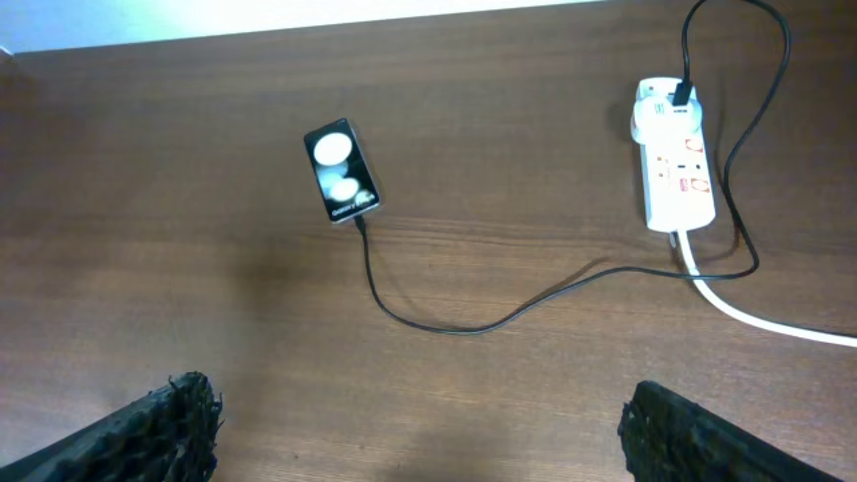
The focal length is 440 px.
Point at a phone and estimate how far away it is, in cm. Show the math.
Location: (343, 176)
Edges: (316, 180), (365, 160)
Span in pixels = √((365 - 316)² + (180 - 160)²) = 53 px
Actual span ≈ 7.3 cm
Depth = focal length · actual span / span in pixels = 440 · 7.3 / 53 = 60.6 cm
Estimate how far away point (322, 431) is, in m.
0.457
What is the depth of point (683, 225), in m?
0.467
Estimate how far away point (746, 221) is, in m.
0.473
